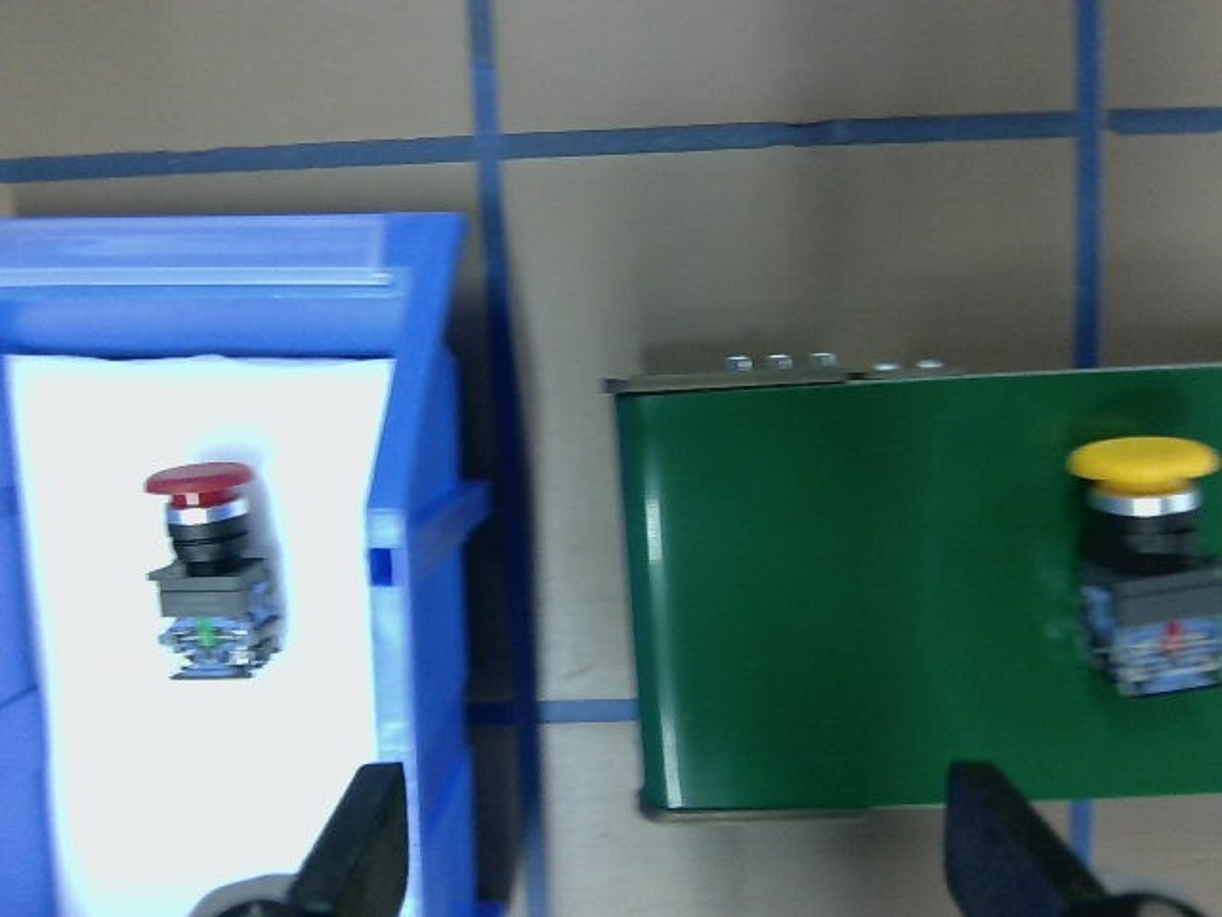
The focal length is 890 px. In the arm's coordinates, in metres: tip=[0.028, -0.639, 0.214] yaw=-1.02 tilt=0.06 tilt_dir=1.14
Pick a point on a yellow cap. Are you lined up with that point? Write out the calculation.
Yellow cap: pixel (1131, 467)
Going straight down, the gripper lands at: (668, 597)
Gap right in the picture ≈ 0.149 m
Gap up in the picture ≈ 0.044 m
Picture right, in the arm's axes = (cos(yaw), sin(yaw)) = (cos(-1.02), sin(-1.02)) = (0.523, -0.852)
Picture up, in the arm's axes = (-sin(yaw), cos(yaw)) = (0.852, 0.523)
Move = gap right · picture right + gap up · picture up = 0.149 · (0.523, -0.852) + 0.044 · (0.852, 0.523) = (0.115, -0.104) m
New position = tip + move = (0.028, -0.639) + (0.115, -0.104) = (0.143, -0.743) m
Length of the move = √(0.115² + (-0.104)²) = 0.155 m
Lined up (within 0.02 m)? 0.155 ≥ 0.02, so no
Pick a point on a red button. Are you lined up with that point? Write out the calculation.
Red button: pixel (210, 482)
Going straight down, the gripper lands at: (668, 597)
Gap right in the picture ≈ -0.162 m
Gap up in the picture ≈ 0.044 m
Picture right, in the arm's axes = (cos(yaw), sin(yaw)) = (cos(-1.02), sin(-1.02)) = (0.523, -0.852)
Picture up, in the arm's axes = (-sin(yaw), cos(yaw)) = (0.852, 0.523)
Move = gap right · picture right + gap up · picture up = -0.162 · (0.523, -0.852) + 0.044 · (0.852, 0.523) = (-0.047, 0.161) m
New position = tip + move = (0.028, -0.639) + (-0.047, 0.161) = (-0.019, -0.478) m
Length of the move = √((-0.047)² + 0.161²) = 0.168 m
Lined up (within 0.02 m)? 0.168 ≥ 0.02, so no
